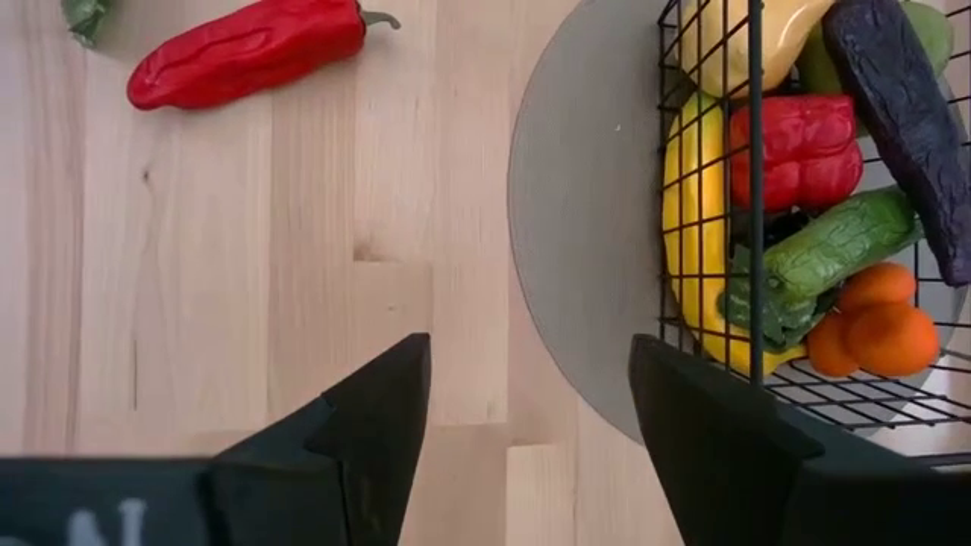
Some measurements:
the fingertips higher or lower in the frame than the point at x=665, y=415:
higher
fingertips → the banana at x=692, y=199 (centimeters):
23
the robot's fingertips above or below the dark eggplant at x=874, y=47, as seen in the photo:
below
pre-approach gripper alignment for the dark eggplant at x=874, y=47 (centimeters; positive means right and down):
[20, -8]
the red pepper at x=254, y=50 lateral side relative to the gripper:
left
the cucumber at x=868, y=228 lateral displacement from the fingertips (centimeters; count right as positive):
18
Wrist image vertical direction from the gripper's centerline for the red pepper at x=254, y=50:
up
